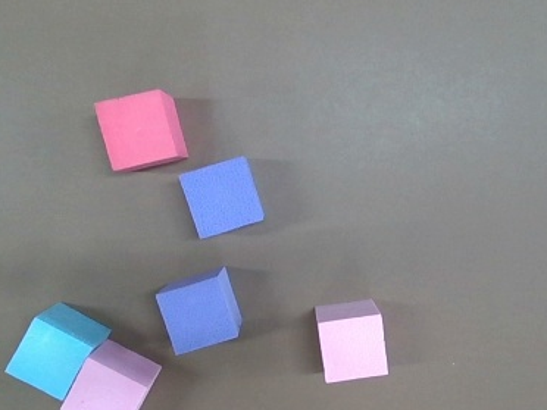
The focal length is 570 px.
If the purple block at 349,325 is dragged toward the light blue block at 62,335, which side of the purple block at 349,325 leads, left or right?
[a] left
[b] right
=> a
If a tool must reach the purple block at 349,325 from the side not facing the pink cube at 140,125, is that right or left, from the camera's view?
[a] left
[b] right
=> b
Which border of the frame, right or left, lies furthest from the pink cube at 140,125?
[a] left
[b] right
=> b
